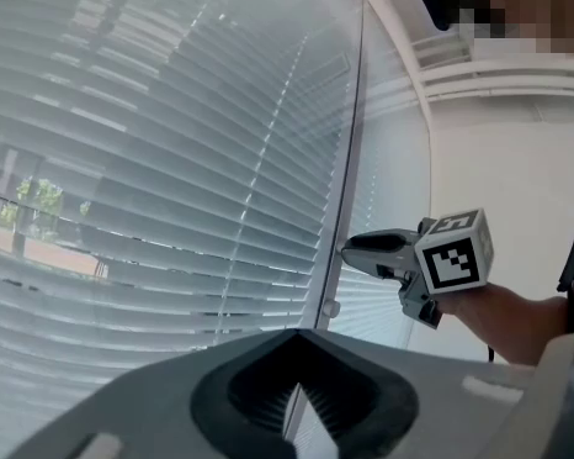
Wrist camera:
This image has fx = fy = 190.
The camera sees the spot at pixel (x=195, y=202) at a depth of 19.1 cm.
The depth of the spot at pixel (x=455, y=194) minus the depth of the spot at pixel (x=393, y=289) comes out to 51.8 cm.
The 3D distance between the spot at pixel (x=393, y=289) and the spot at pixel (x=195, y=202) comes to 70.6 cm.
